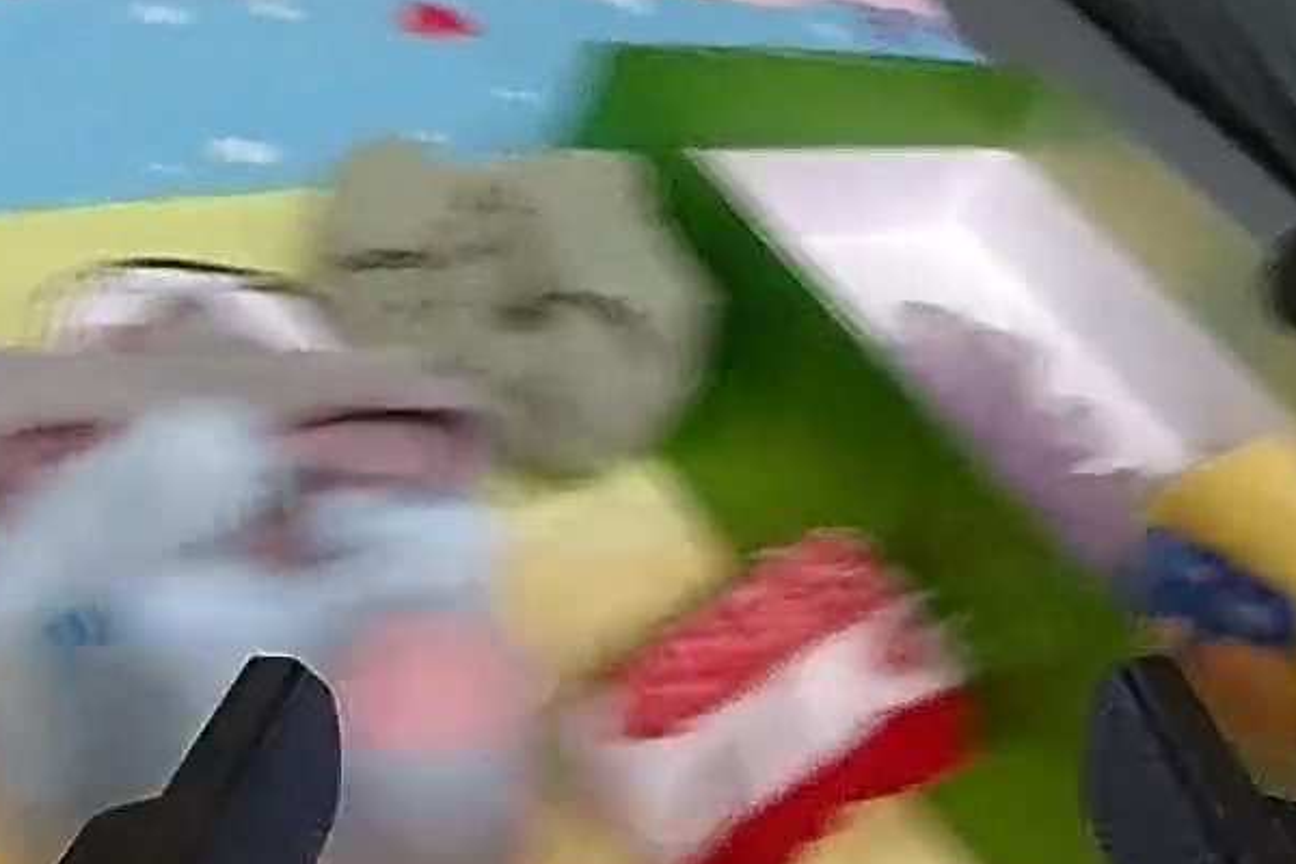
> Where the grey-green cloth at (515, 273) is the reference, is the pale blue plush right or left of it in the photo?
left
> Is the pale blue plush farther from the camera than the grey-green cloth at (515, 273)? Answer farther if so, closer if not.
closer
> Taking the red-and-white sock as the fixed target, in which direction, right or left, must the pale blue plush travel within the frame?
right
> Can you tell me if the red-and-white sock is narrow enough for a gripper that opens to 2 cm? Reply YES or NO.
NO
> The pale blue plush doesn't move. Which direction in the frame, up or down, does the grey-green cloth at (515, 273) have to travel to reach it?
down
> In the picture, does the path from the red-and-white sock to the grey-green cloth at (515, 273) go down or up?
up
